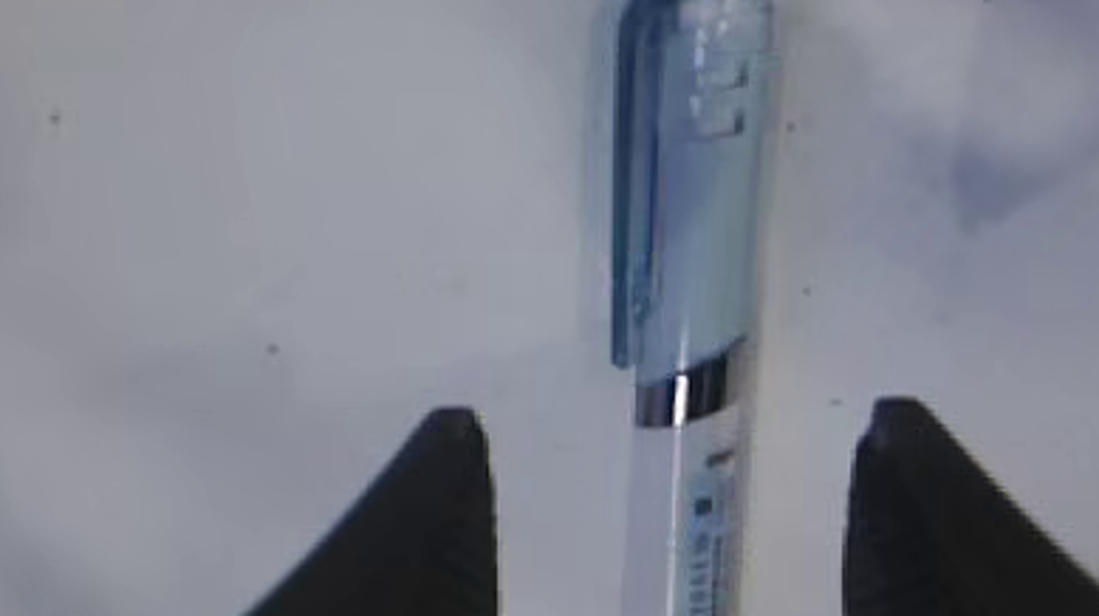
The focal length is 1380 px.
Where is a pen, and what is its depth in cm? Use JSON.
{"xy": [696, 43], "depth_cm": 13.9}
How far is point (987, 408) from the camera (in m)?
0.15
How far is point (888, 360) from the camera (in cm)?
15.1
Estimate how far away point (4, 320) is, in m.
0.17
